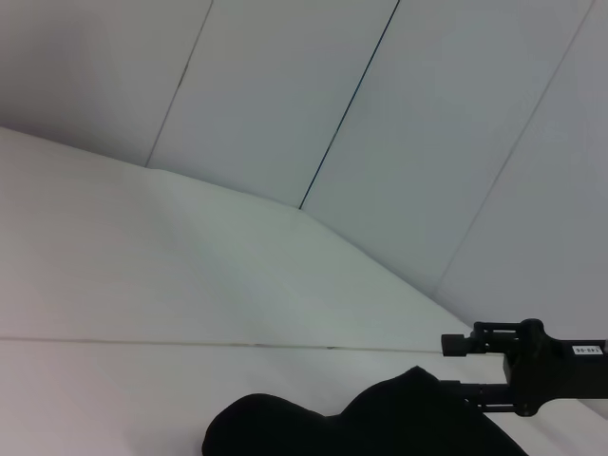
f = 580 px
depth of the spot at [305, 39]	108.0 cm
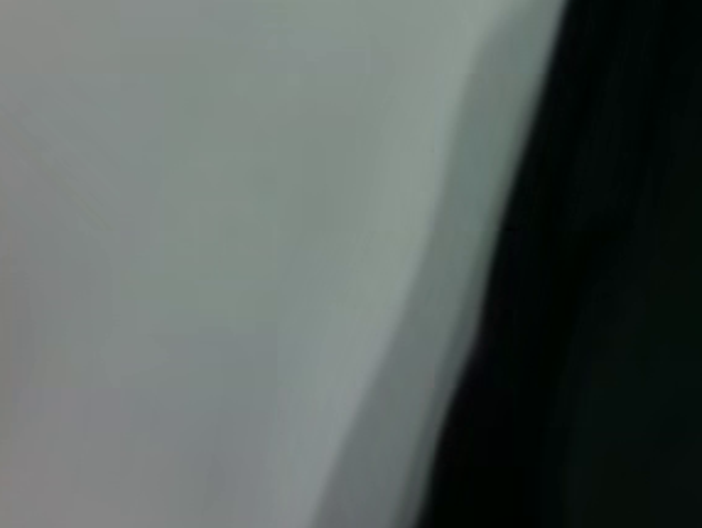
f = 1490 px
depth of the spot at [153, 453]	18.0 cm
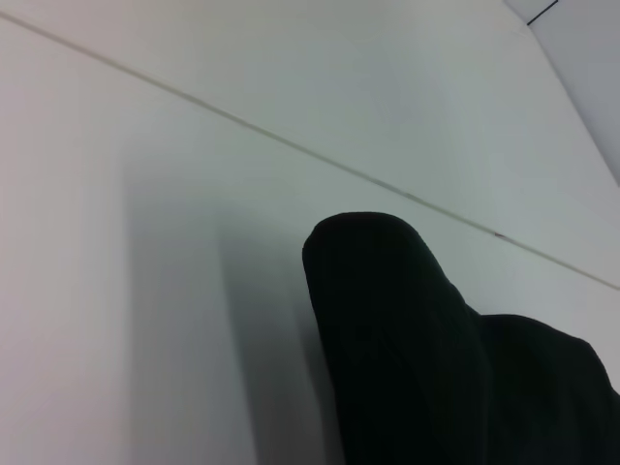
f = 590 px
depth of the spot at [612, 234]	69.1 cm
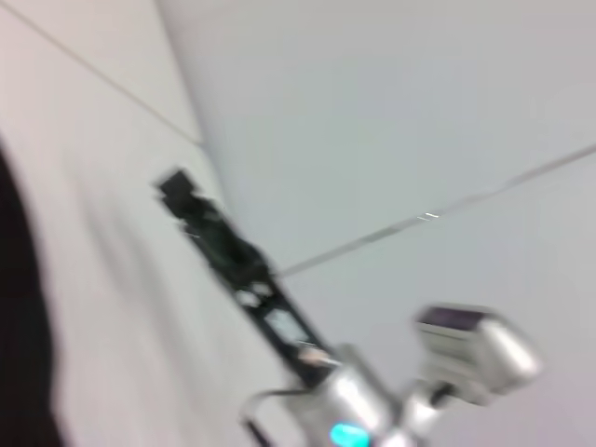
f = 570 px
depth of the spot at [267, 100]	70.0 cm
